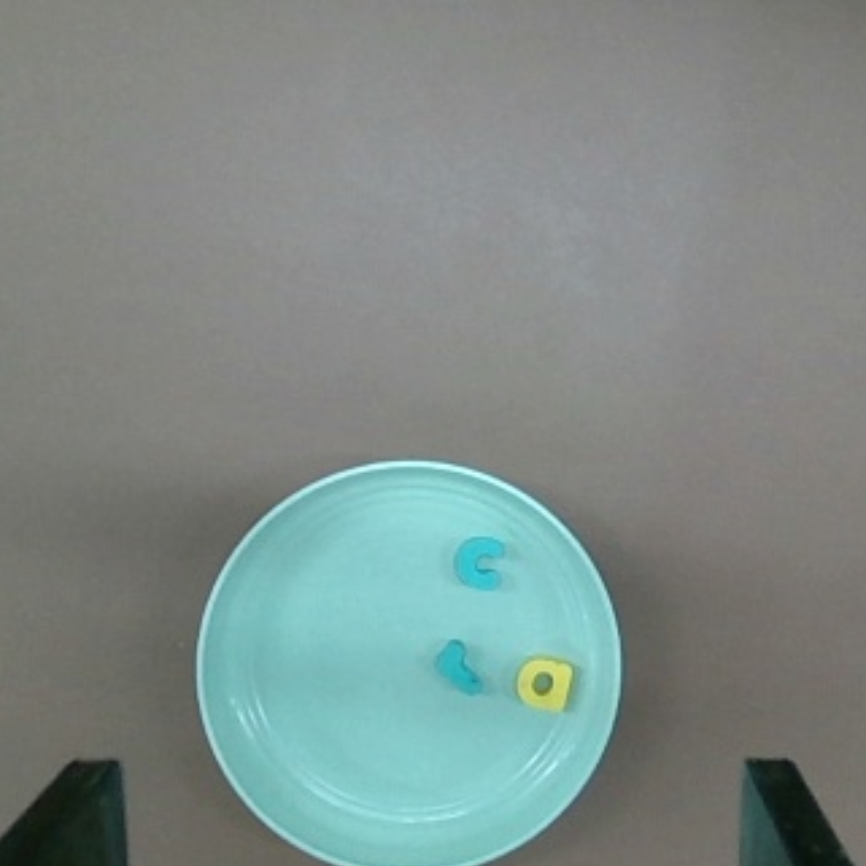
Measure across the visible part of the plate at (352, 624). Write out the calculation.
Real size ≈ 19.7 cm
Edge pixels: (198, 669), (619, 669)
Size in the image = 619 - 198 = 421 px
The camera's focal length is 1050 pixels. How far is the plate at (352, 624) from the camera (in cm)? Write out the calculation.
Depth = focal length * real size / size in the image = 1050 * 19.7 / 421 = 49.1 cm
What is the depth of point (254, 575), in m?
0.496
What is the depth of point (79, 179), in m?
0.500
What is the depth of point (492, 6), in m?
0.503
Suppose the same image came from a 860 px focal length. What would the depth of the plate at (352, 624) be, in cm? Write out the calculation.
Depth = focal length * real size / size in the image = 860 * 19.7 / 421 = 40.2 cm
